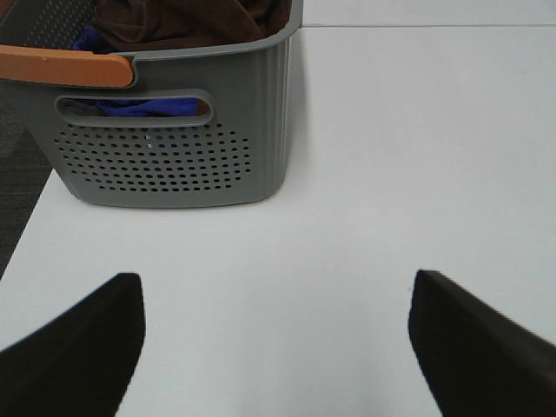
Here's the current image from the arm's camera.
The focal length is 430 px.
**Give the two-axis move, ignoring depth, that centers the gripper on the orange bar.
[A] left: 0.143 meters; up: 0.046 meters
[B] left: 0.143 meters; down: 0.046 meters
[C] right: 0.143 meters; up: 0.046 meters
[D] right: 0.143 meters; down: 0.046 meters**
A

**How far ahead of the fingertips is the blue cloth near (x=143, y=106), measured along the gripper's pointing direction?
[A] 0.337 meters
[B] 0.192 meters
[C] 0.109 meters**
A

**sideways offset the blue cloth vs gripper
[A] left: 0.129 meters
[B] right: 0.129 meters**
A

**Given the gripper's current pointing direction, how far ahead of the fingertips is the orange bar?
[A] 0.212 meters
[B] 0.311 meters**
A

